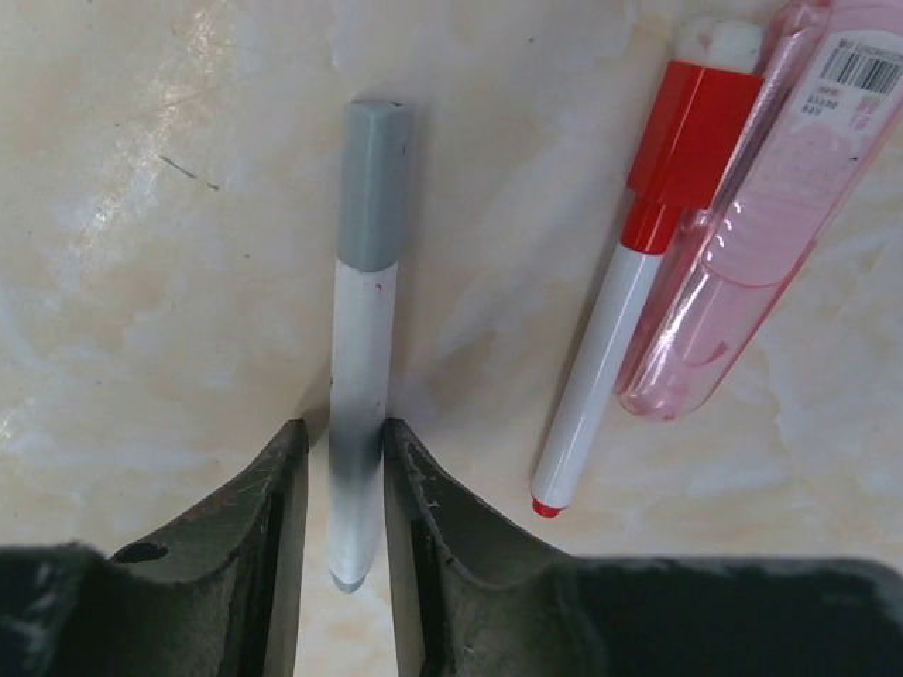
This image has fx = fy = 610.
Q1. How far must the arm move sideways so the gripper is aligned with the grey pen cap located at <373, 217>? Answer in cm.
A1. 0.6 cm right

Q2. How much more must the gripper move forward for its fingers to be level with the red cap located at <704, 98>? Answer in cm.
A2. 1.7 cm

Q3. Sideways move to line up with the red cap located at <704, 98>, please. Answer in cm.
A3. 6.2 cm right

